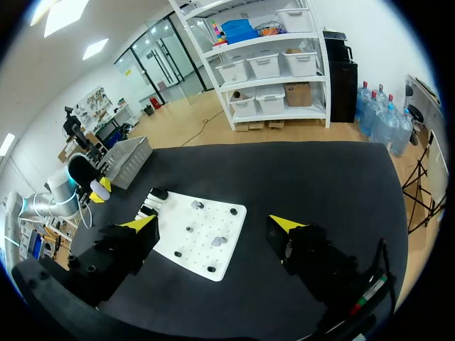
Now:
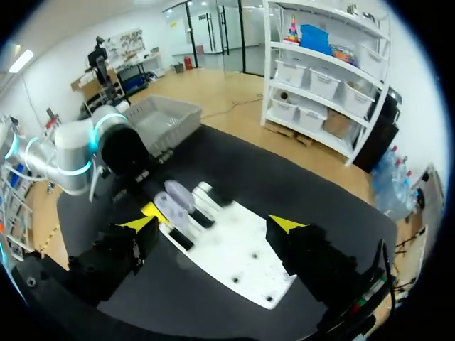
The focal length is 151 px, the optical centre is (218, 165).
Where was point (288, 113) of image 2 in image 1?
[250, 108]
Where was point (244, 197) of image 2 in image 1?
[180, 186]
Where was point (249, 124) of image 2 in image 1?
[222, 134]
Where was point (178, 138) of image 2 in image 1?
[137, 166]
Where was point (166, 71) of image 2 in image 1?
[139, 117]
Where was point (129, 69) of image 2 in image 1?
[104, 128]
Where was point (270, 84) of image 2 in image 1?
[221, 90]
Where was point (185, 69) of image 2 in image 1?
[155, 109]
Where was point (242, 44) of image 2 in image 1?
[193, 66]
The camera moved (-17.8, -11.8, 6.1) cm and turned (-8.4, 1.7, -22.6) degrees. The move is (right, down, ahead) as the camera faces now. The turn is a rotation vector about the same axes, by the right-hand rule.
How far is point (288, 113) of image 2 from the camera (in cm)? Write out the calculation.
Match in image 1: (250, 108)
Lens distortion: too large to triangulate
Estimated depth: about 138.2 cm
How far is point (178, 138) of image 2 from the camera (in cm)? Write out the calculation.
Match in image 1: (137, 166)
Lens distortion: too large to triangulate
Estimated depth: about 46.4 cm
